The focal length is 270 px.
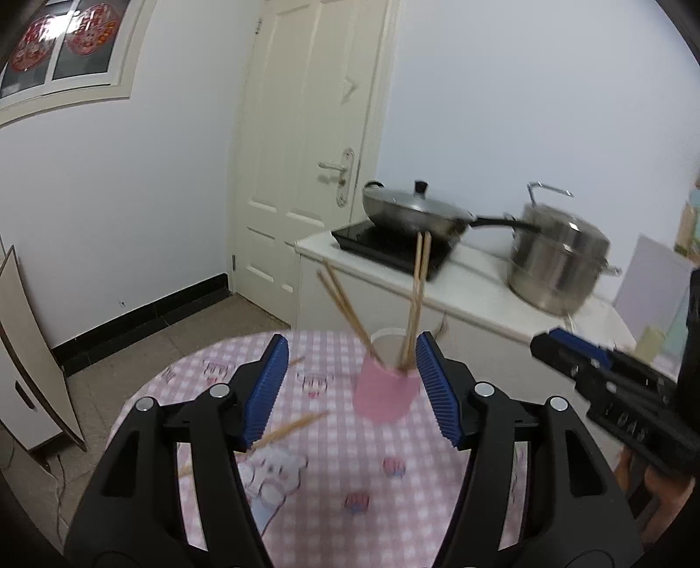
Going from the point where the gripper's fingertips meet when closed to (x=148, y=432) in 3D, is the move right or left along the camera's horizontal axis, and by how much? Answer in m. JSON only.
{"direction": "left", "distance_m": 0.058}

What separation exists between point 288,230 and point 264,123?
0.61 meters

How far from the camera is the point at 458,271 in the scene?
686mm

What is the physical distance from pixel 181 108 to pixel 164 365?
134.8cm

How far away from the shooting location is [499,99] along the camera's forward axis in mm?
698

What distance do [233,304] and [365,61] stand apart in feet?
5.20

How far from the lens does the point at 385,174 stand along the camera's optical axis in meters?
1.01

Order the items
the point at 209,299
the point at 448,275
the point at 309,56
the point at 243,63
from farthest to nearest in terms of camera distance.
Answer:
1. the point at 209,299
2. the point at 243,63
3. the point at 309,56
4. the point at 448,275

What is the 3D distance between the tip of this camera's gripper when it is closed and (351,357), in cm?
32.6

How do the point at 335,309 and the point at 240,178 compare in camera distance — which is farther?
the point at 240,178

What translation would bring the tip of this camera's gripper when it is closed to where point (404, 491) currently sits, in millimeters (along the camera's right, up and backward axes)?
(60, -221, -97)

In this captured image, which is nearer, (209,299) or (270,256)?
(270,256)

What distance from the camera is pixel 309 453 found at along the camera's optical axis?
10.46 inches

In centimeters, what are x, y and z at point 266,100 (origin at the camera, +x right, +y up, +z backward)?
(-45.6, 90.2, -118.7)

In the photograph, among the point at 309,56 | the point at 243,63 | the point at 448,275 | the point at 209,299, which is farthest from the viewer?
the point at 209,299

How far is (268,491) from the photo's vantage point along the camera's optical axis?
0.680 feet

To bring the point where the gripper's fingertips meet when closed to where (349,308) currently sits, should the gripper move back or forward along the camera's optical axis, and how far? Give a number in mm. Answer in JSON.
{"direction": "forward", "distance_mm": 121}

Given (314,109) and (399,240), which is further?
(314,109)

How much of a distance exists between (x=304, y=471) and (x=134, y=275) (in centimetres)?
149.3

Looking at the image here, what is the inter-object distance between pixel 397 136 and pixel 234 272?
1363 millimetres

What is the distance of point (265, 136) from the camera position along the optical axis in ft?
4.14

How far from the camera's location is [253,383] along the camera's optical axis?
8.2 centimetres

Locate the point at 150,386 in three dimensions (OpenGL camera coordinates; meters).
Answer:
(-0.293, -0.170, -0.283)

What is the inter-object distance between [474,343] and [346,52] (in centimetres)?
120.3

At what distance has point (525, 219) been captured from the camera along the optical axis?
578 mm

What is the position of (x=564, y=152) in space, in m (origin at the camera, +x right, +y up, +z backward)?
(0.715, 0.395, -0.636)

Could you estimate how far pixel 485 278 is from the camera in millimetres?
678
